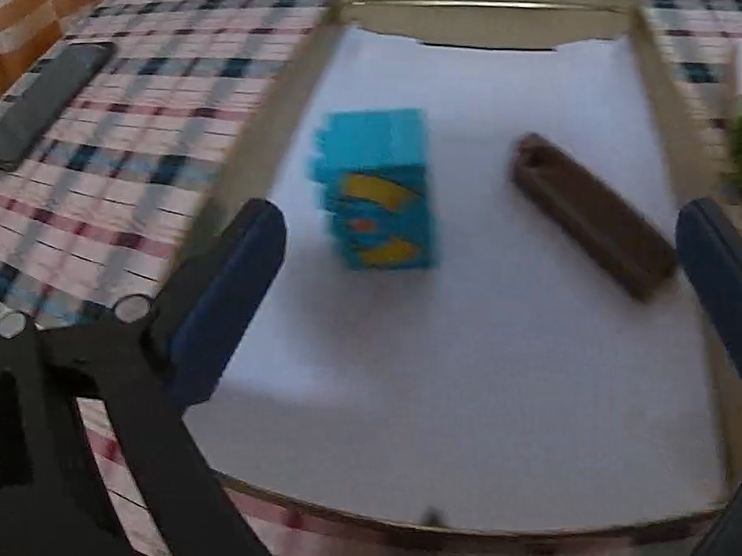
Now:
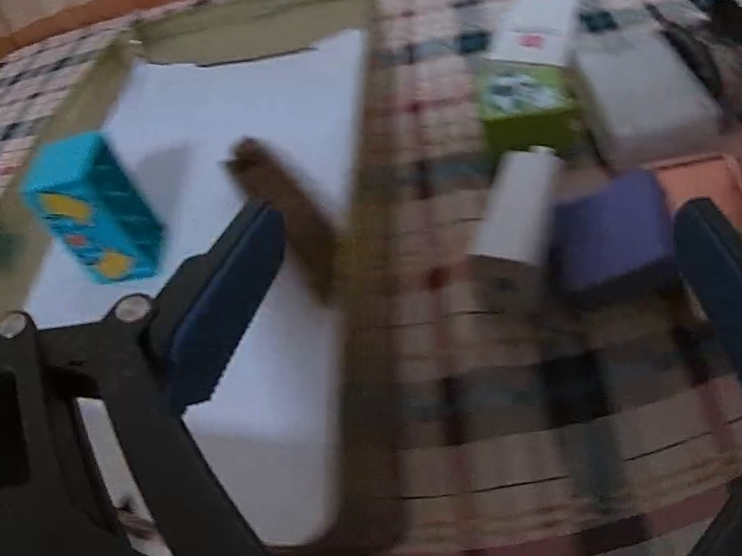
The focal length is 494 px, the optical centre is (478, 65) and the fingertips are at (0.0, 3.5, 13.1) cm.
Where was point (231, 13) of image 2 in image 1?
out of view
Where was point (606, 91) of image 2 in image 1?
out of view
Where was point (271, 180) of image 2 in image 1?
[568, 180]
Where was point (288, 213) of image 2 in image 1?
[589, 214]
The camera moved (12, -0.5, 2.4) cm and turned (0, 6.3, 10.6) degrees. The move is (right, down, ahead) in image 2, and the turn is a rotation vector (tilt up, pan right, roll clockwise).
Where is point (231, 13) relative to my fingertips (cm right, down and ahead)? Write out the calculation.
In image 1: out of view, so can't triangulate
Depth: about 30.4 cm
Right of the camera: about -16.8 cm
Down from the camera: about -3.6 cm
From the fingertips = (right, down, depth) - fingertips = (-16.8, -3.6, 30.4) - (0.0, 3.5, 13.1) = (-16.8, -7.1, 17.3) cm
Between the fingers? no
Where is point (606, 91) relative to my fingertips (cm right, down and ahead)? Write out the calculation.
In image 1: out of view, so can't triangulate
Depth: about 22.4 cm
Right of the camera = (x - centre x) * depth / focal length = (606 - 478) * 22.4 / 494 = 5.8 cm
Down from the camera = (y - centre y) * depth / focal length = (91 - 65) * 22.4 / 494 = 1.2 cm
From the fingertips = (right, down, depth) - fingertips = (5.8, 1.2, 22.4) - (0.0, 3.5, 13.1) = (5.8, -2.3, 9.3) cm
Between the fingers? no
